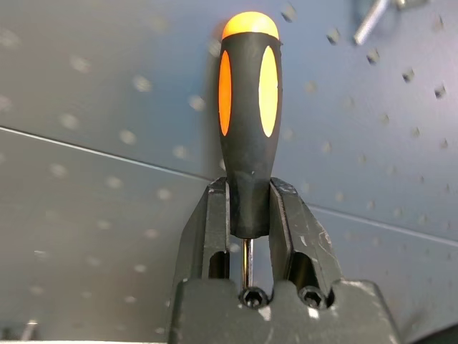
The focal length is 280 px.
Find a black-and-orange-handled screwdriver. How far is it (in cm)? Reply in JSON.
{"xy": [250, 68], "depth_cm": 10.0}
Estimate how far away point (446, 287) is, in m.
0.236
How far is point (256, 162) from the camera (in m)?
0.110
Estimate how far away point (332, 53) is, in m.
0.134
